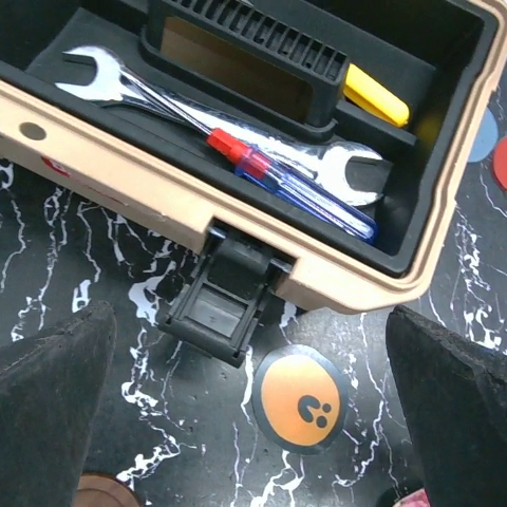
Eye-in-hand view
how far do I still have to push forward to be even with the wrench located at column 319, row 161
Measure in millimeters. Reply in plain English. To be level with the wrench located at column 319, row 161, the gripper must still advance 160 mm.
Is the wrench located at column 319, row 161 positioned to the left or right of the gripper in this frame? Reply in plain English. In the photo, the wrench located at column 319, row 161 is found to the right of the gripper.
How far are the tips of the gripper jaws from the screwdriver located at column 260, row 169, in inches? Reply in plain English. Straight-line range from the fingertips to the screwdriver located at column 260, row 169: 5.9 in.
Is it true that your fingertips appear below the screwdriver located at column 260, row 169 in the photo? Yes.
